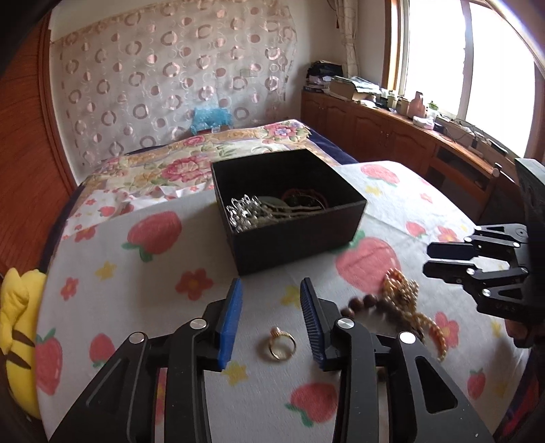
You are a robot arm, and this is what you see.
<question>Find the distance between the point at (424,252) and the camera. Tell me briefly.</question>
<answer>It's about 8 in away.</answer>
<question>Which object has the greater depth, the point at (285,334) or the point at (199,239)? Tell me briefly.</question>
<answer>That's the point at (199,239).</answer>
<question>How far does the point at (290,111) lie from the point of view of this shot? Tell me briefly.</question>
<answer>Somewhere near 77 in.</answer>
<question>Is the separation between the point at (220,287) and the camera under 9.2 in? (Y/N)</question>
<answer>Y</answer>
